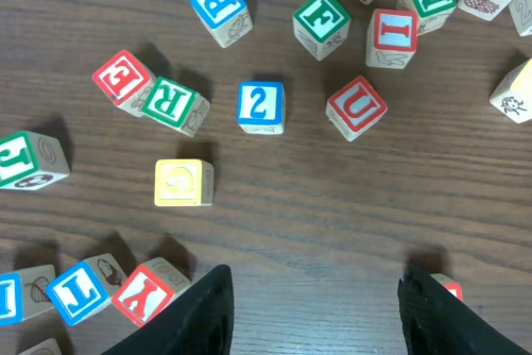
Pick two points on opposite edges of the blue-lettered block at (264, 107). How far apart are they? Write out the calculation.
Real size ≈ 3.1 cm
Edge pixels: (237, 107), (284, 107)
Size in pixels = 284 − 237 = 47 px
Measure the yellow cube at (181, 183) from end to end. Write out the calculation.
Real size ≈ 3.7 cm
Edge pixels: (155, 183), (212, 183)
Size in pixels = 212 − 155 = 57 px
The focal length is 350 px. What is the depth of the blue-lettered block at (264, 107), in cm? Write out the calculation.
Distance from the camera = focal length × real size ÷ size in pixels = 350 × 3.1 ÷ 47 = 23.1 cm
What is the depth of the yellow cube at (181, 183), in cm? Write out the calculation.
Distance from the camera = focal length × real size ÷ size in pixels = 350 × 3.7 ÷ 57 = 22.7 cm
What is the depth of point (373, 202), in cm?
25.4
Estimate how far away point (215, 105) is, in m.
0.26
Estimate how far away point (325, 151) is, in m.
0.26
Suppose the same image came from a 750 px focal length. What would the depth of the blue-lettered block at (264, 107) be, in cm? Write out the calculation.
Distance from the camera = focal length × real size ÷ size in pixels = 750 × 3.1 ÷ 47 = 49.5 cm
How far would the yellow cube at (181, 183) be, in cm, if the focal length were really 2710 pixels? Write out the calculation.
Distance from the camera = focal length × real size ÷ size in pixels = 2710 × 3.7 ÷ 57 = 175.9 cm
